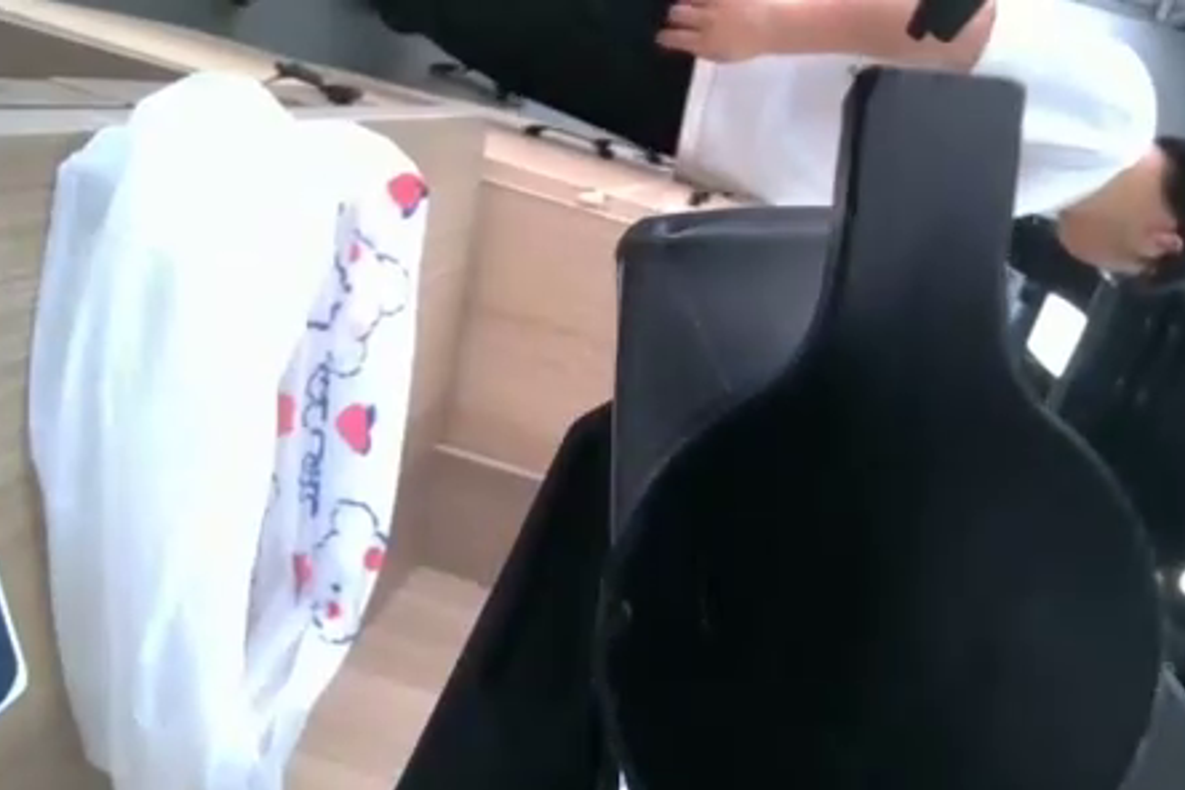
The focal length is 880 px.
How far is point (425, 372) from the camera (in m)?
0.806
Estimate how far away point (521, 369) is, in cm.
87.1
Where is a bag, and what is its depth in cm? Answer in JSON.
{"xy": [220, 382], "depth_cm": 35.2}
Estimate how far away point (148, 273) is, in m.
0.339
